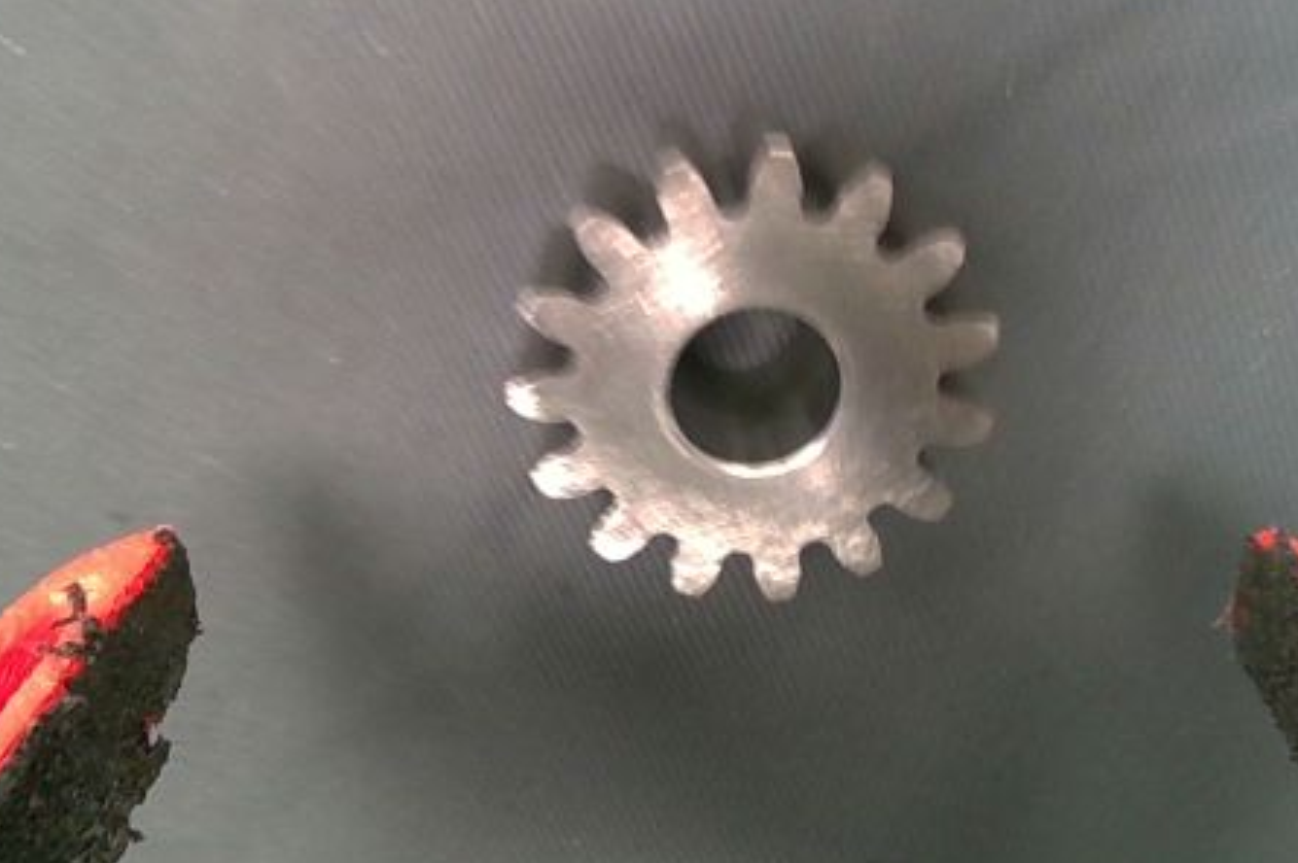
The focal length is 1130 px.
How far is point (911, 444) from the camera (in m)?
0.108
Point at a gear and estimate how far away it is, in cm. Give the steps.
Location: (678, 409)
Edges: (737, 553), (767, 137)
Apparent size = √((767 − 737)² + (553 − 137)²) = 417 px
Physical size ≈ 4.1 cm
Distance from the camera = focal length × physical size / apparent size = 1130 × 4.1 / 417 = 11.1 cm
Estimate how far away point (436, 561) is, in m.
0.125
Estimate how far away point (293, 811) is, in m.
0.135
